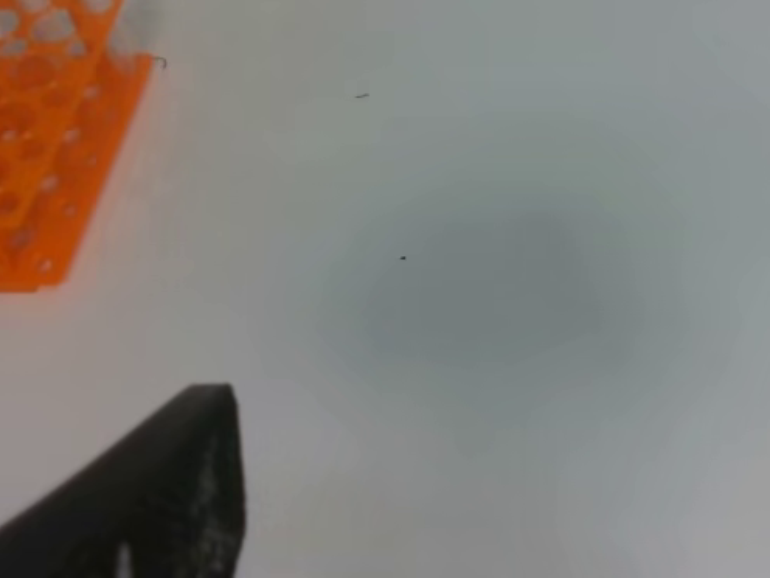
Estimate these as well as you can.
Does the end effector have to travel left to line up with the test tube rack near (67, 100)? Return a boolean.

True

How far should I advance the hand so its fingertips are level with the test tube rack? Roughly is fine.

Estimated 371 mm.

